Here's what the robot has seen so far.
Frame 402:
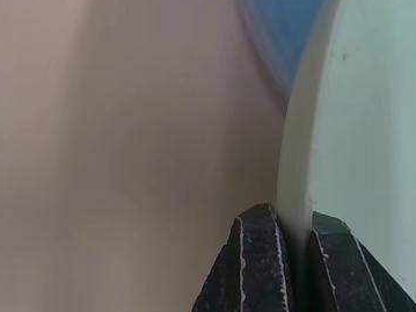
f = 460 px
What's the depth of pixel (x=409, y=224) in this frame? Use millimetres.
about 123 millimeters
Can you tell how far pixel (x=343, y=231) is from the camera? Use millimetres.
about 77 millimeters
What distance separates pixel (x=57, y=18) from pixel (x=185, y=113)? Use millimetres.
about 46 millimeters
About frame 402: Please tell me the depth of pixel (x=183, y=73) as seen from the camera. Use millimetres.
about 149 millimeters
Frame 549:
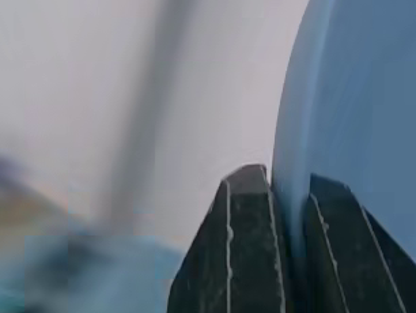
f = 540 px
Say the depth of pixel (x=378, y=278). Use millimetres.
about 66 millimeters
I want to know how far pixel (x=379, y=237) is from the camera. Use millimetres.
about 71 millimeters
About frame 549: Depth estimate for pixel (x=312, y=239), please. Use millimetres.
about 74 millimeters
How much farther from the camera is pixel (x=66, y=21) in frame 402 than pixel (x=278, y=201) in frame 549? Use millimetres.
60 millimeters
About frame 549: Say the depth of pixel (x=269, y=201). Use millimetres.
about 77 millimeters
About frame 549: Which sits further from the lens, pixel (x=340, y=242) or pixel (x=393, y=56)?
pixel (x=393, y=56)
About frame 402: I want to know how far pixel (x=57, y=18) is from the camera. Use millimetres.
about 141 millimeters
